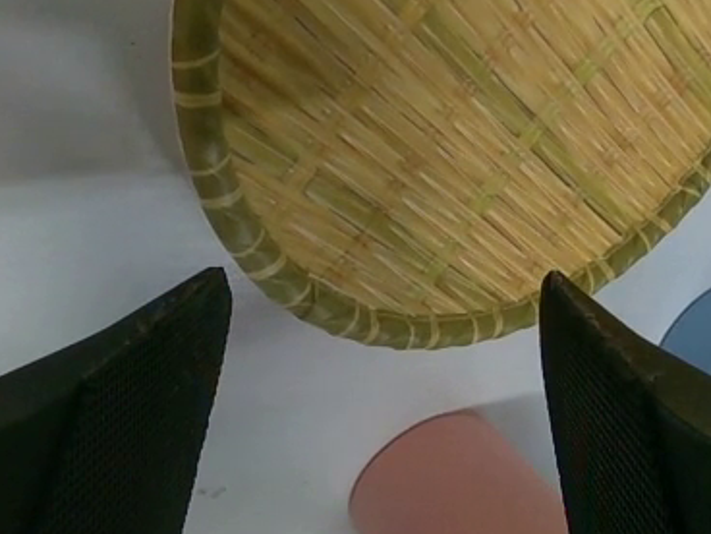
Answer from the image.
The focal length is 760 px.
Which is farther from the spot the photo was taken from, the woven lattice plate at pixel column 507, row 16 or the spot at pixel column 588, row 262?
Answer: the spot at pixel column 588, row 262
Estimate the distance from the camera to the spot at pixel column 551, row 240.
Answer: around 8.6 in
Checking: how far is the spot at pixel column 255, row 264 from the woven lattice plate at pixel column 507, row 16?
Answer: around 3.3 in
